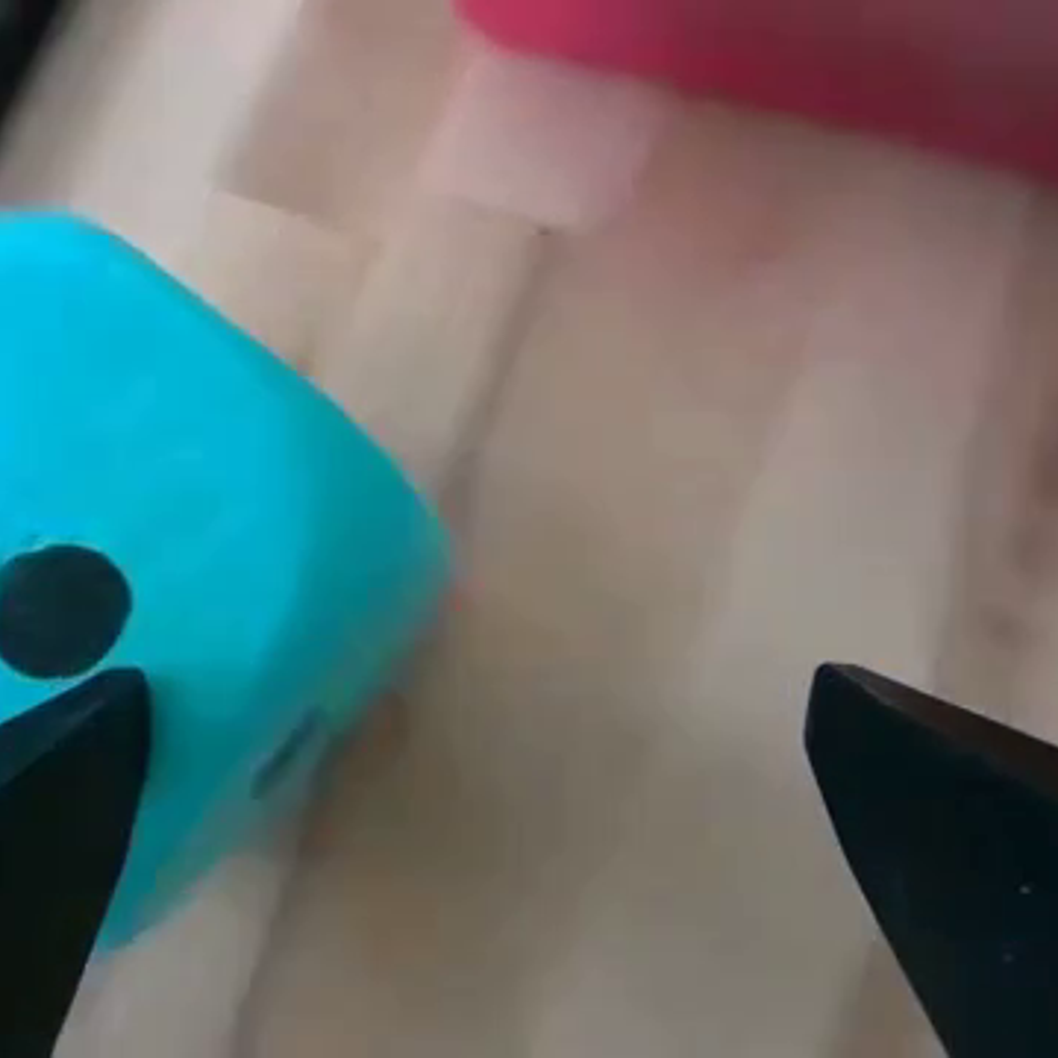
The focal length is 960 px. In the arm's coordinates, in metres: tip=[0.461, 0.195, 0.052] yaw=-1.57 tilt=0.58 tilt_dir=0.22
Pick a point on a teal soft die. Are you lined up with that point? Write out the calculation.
Teal soft die: pixel (27, 489)
Spot straight below the gripper: (508, 719)
Offset right in the picture ~ -0.051 m
Offset up in the picture ~ 0.024 m
Picture right, in the arm's axes = (cos(yaw), sin(yaw)) = (cos(-1.57), sin(-1.57)) = (0.001, -1.000)
Picture up, in the arm's axes = (-sin(yaw), cos(yaw)) = (1.000, 0.001)
Move = offset right * picture right + offset up * picture up = -0.051 * (0.001, -1.000) + 0.024 * (1.000, 0.001) = (0.024, 0.051) m
New position = tip + move = (0.461, 0.195) + (0.024, 0.051) = (0.485, 0.246) m
Length of the move = sqrt(0.024**2 + 0.051**2) = 0.056 m
Lined up (within 0.02 m)? 0.056 >= 0.02, so no
